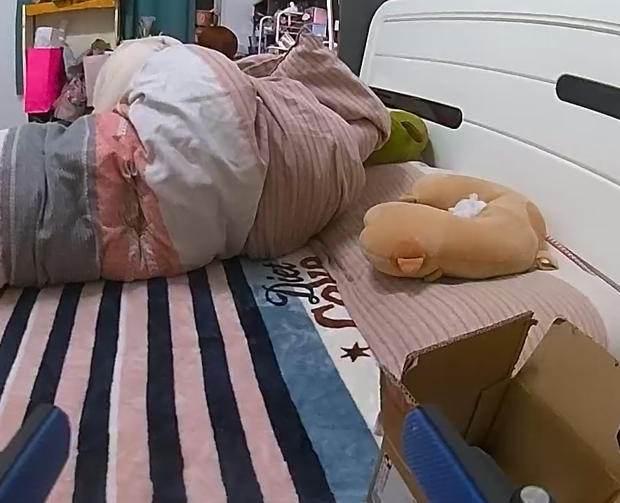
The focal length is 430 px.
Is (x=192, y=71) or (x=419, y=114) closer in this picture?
(x=192, y=71)

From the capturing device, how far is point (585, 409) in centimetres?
27.3

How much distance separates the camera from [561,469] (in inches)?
10.80

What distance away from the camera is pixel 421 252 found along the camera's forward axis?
0.551m

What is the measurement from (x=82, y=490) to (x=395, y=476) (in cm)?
26.6

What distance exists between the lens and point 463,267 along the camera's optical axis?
56.2cm

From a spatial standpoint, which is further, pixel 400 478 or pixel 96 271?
pixel 96 271

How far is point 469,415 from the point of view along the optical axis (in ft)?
1.101

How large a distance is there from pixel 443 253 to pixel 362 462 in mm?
293

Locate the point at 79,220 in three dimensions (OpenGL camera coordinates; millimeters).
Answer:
(-326, 50, -552)

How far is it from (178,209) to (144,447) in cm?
34.0

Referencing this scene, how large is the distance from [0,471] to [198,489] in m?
0.311

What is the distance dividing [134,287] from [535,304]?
576 mm

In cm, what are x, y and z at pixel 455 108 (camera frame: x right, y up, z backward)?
(37.8, 36.3, -101.0)

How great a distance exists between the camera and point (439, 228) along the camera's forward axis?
56.8cm

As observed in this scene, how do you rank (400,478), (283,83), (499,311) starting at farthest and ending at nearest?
(283,83)
(499,311)
(400,478)

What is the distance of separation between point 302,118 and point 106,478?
558 millimetres

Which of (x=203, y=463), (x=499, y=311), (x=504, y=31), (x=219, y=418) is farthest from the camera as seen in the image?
(x=504, y=31)

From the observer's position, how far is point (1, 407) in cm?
35.5

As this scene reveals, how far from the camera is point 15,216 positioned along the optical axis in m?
0.497

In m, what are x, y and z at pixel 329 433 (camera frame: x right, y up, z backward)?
(0.024, -0.184, -0.410)

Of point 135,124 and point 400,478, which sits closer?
point 400,478

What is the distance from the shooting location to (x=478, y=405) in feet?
1.095
